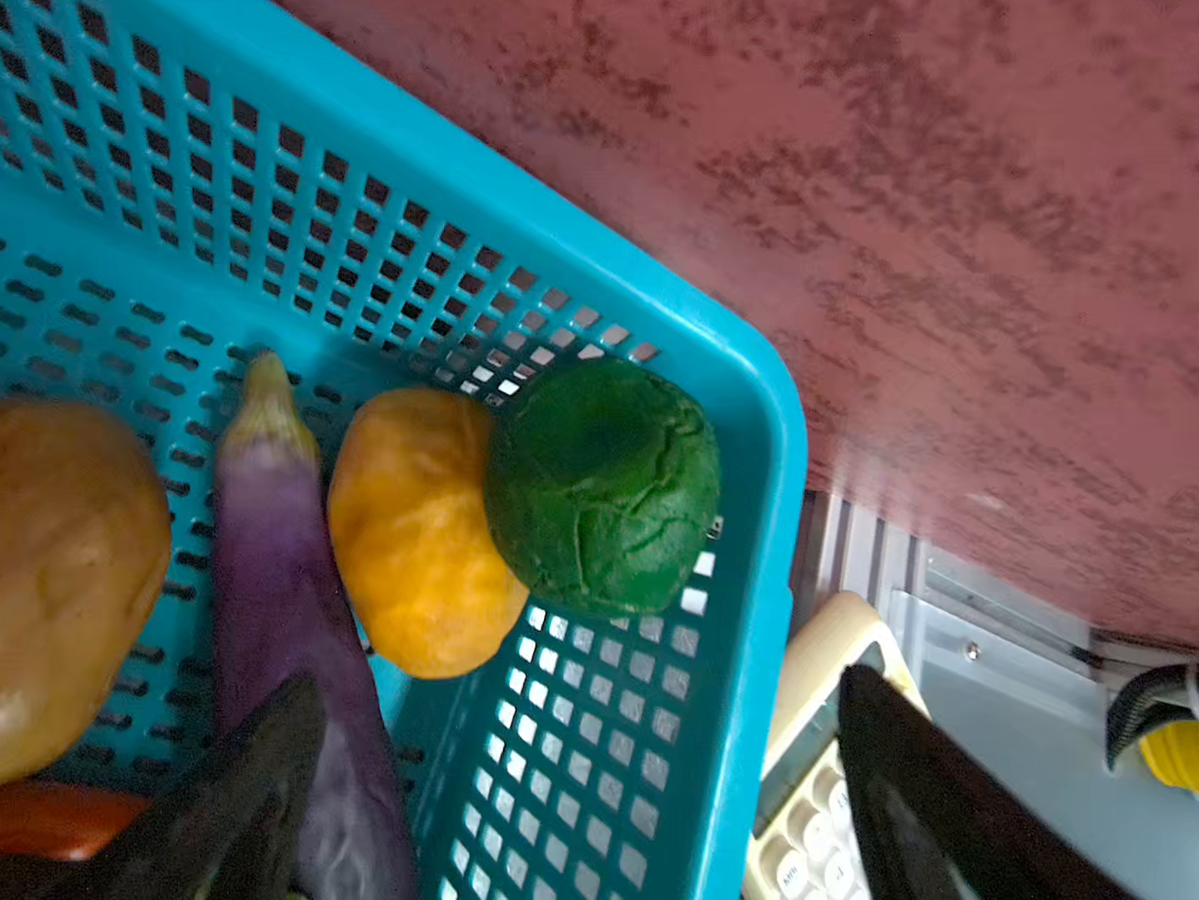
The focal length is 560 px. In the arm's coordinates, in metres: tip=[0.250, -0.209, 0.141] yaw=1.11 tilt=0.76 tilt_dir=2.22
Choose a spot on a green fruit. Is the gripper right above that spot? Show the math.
Green fruit: pixel (602, 477)
Spot straight below the gripper: (460, 619)
Offset right in the image: about 0.021 m
Offset up in the image: about 0.037 m
Image right, in the arm's axes = (cos(yaw), sin(yaw)) = (cos(1.11), sin(1.11)) = (0.445, 0.896)
Image up, in the arm's axes = (-sin(yaw), cos(yaw)) = (-0.896, 0.445)
Move = offset right * image right + offset up * image up = 0.021 * (0.445, 0.896) + 0.037 * (-0.896, 0.445) = (-0.024, 0.035) m
New position = tip + move = (0.250, -0.209) + (-0.024, 0.035) = (0.226, -0.174) m
Distance to move = sqrt((-0.024)^2 + 0.035^2) = 0.042 m
Lined up (within 0.02 m)? 0.042 >= 0.02, so no
